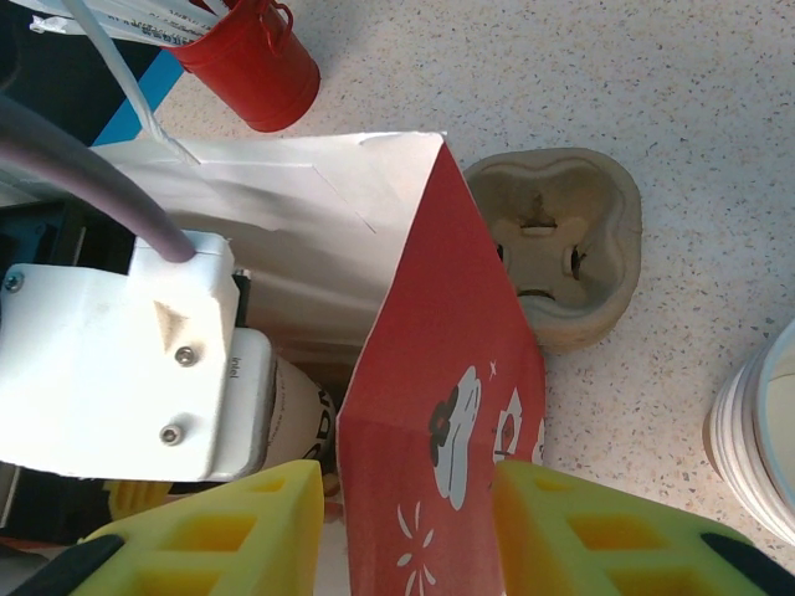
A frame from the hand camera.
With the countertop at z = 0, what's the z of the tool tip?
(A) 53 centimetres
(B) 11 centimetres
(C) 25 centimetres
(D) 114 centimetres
C
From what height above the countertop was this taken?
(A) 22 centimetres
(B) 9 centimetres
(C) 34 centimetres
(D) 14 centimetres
C
